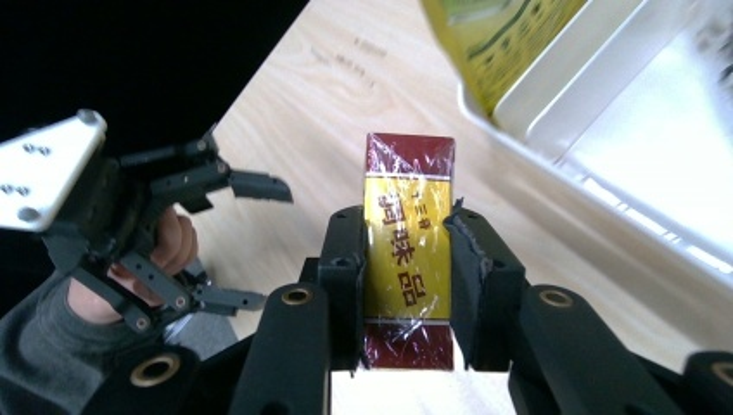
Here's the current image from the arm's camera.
> Need the closer of point <348, 242> and point <187, 280> to the camera.
point <348, 242>
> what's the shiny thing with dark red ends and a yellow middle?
a seasoning packet
> Measure the straight-line distance from the red-and-yellow packet located at <408, 260> to point <187, 280>. Give it in m. Number only.
0.179
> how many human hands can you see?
one
> the red-and-yellow packet located at <408, 260> further from lens than point <694, 191>
nope
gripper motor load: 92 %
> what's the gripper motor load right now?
The gripper motor load is 92 %.
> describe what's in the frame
A black gripper holds a small wrapped packet over a light wood table, with a white bin at the right and a person's hand by another black gripper at the left.
